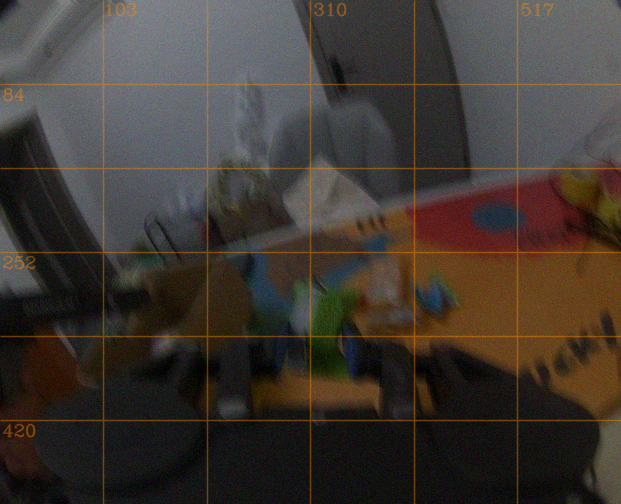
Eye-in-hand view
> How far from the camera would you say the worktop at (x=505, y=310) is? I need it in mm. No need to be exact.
258 millimeters.
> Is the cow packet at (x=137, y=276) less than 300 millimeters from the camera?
Yes.
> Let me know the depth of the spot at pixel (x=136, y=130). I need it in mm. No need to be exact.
1708 millimeters.
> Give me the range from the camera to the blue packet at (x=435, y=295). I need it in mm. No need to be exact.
279 millimeters.
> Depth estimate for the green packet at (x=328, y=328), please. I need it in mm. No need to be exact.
128 millimeters.
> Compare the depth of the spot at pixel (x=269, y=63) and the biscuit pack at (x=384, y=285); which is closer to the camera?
The biscuit pack at (x=384, y=285).
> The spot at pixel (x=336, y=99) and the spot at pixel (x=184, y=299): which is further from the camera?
The spot at pixel (x=336, y=99).
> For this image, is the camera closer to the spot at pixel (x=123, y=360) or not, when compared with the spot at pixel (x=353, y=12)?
Yes.
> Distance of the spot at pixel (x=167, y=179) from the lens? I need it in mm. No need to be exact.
1937 millimeters.
